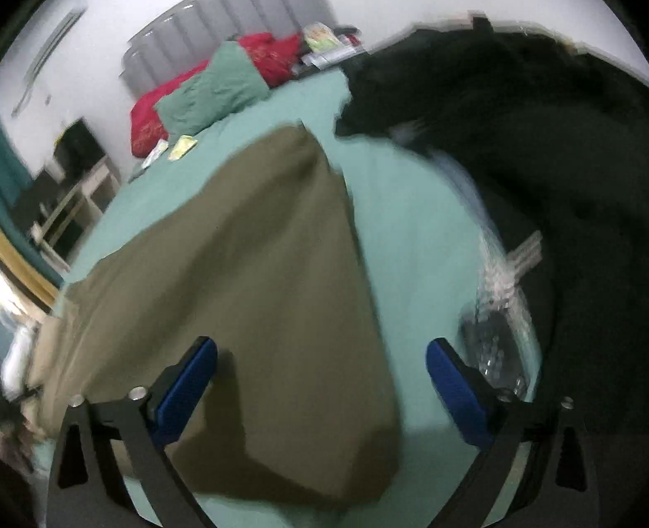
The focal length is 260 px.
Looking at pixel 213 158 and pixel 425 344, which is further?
pixel 213 158

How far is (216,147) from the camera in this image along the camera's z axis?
2.078 feet

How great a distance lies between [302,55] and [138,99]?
1.270 m

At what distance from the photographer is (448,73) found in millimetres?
202

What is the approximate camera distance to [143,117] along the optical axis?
41.80 inches

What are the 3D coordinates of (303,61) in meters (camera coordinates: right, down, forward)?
(-0.102, -0.981, 0.957)

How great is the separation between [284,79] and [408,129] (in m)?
0.988

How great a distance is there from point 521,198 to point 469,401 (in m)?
0.161

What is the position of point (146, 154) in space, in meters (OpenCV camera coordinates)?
(-1.067, -0.664, 1.162)

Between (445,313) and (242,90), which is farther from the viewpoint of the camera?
(242,90)

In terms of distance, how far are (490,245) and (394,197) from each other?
0.105 metres

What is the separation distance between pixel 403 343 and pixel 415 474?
0.271 ft

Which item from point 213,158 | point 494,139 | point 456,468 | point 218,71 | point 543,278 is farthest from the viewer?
point 218,71

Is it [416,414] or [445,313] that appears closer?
[416,414]

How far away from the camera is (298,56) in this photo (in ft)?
3.019

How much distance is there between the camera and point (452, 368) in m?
0.087

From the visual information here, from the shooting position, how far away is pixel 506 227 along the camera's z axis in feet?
0.504

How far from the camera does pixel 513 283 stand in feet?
0.424

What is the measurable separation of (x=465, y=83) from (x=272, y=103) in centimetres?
75.3

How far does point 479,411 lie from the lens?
0.061 metres

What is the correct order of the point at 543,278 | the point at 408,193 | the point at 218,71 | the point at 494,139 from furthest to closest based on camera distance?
the point at 218,71
the point at 408,193
the point at 494,139
the point at 543,278

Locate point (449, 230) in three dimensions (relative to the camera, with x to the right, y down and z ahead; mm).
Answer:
(100, -28, 189)

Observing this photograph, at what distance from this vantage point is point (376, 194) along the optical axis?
0.805 feet
